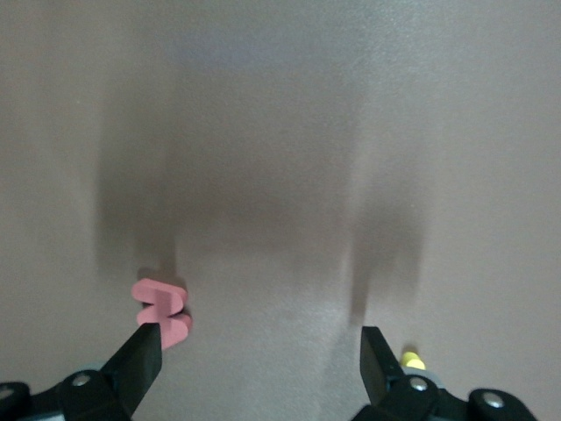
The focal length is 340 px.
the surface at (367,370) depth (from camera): 137 millimetres
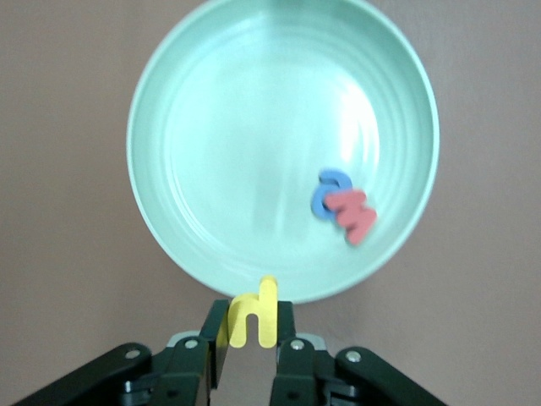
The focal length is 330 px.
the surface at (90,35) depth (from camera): 256 millimetres
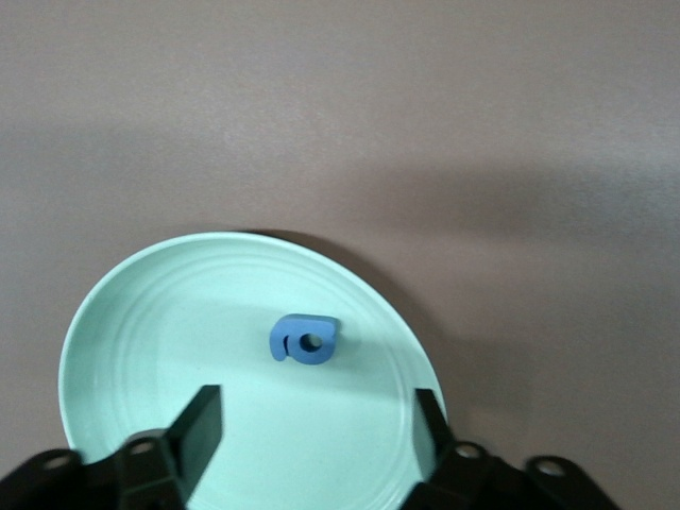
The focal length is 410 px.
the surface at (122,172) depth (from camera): 210 millimetres
